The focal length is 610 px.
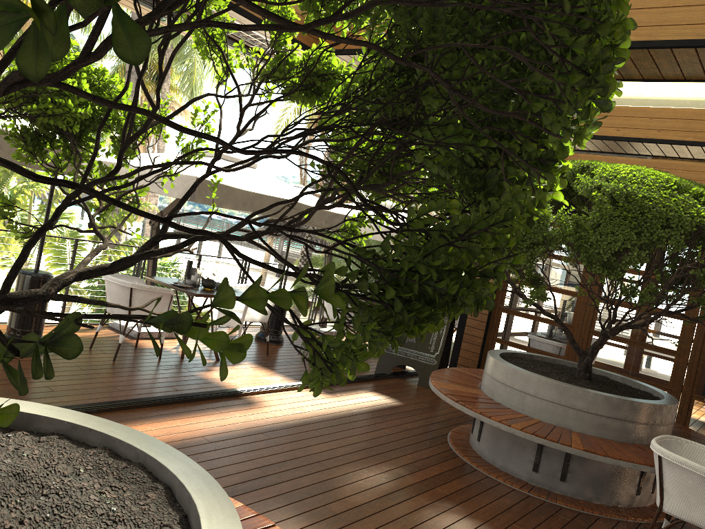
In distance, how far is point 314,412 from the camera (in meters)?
5.58

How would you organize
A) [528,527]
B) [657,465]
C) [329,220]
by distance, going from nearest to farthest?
[657,465] < [528,527] < [329,220]

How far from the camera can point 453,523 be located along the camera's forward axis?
12.7 feet

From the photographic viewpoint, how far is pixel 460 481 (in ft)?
15.1

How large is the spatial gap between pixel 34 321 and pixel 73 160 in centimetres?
380

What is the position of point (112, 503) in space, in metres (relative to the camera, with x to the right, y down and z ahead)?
(-0.64, 0.67, 1.63)

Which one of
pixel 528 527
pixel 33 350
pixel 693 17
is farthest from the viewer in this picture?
pixel 528 527

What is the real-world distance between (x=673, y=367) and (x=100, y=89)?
24.3ft

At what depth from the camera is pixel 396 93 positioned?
143 centimetres

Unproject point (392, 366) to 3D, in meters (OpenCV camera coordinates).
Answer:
(0.51, 1.43, 7.72)

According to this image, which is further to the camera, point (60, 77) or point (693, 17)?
point (693, 17)

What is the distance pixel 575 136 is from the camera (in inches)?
36.0

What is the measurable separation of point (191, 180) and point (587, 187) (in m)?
3.18

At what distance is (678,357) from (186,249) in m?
7.22

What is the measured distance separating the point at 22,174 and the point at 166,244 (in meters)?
55.7

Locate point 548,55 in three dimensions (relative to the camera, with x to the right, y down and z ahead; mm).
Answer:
(305, -307, 949)

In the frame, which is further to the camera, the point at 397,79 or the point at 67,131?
the point at 67,131

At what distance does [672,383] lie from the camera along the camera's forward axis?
751cm

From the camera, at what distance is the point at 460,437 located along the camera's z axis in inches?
223

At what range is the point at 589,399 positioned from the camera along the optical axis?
4.68m

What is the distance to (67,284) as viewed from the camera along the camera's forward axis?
1640mm

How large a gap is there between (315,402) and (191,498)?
4.28 m

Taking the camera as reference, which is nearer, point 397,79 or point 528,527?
point 397,79
